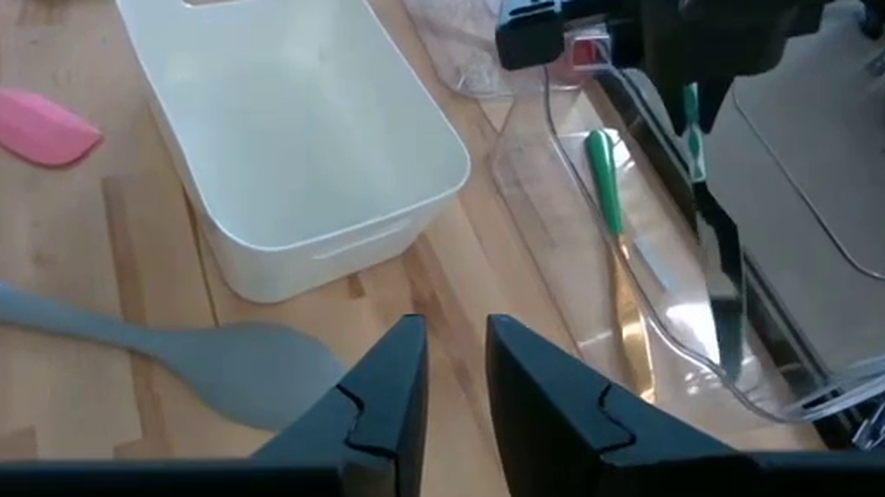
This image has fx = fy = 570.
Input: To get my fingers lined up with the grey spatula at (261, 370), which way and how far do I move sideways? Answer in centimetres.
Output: About 9.2 centimetres left, I think.
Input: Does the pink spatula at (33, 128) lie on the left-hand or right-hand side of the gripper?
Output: Left.
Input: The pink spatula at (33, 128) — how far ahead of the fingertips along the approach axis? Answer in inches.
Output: 9.2 inches or so.
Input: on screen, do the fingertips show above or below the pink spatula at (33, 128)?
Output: The fingertips appear below the pink spatula at (33, 128) in the image.
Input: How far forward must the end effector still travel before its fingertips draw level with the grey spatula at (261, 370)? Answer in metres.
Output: 0.161 metres along the approach axis.
